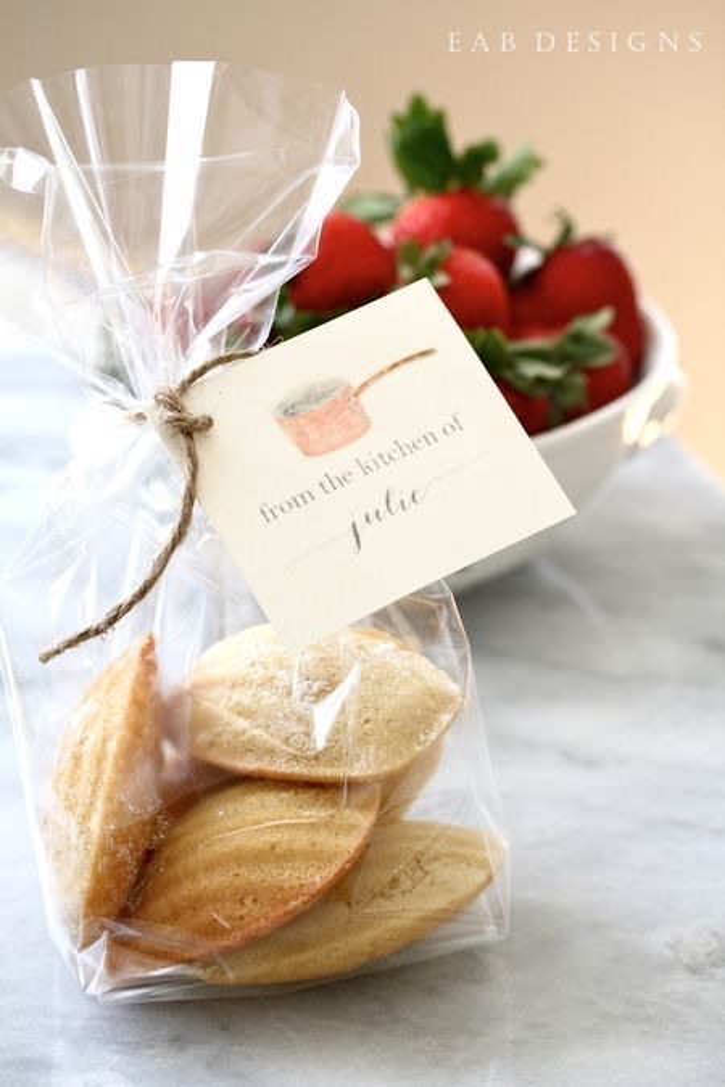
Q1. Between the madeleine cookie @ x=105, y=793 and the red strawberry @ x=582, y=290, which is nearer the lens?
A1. madeleine cookie

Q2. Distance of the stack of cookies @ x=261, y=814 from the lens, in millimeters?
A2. 442

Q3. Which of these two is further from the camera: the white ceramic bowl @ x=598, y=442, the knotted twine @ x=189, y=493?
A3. white ceramic bowl

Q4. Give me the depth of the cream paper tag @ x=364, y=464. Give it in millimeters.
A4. 447

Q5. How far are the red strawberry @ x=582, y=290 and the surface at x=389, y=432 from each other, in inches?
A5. 9.2

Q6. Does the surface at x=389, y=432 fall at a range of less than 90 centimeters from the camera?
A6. Yes.

